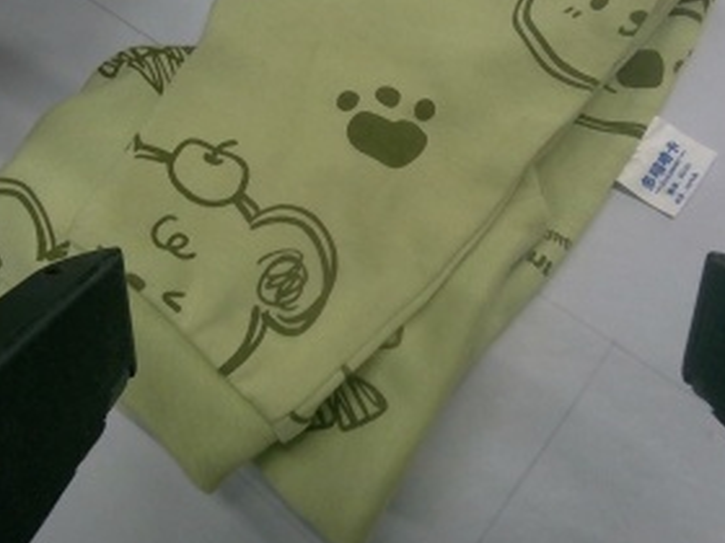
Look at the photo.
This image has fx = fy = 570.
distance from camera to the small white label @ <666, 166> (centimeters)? 16.8 cm
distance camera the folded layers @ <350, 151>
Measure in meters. 0.156 m
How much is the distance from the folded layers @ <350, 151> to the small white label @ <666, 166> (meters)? 0.096 m
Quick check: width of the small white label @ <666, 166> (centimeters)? 1.9 cm
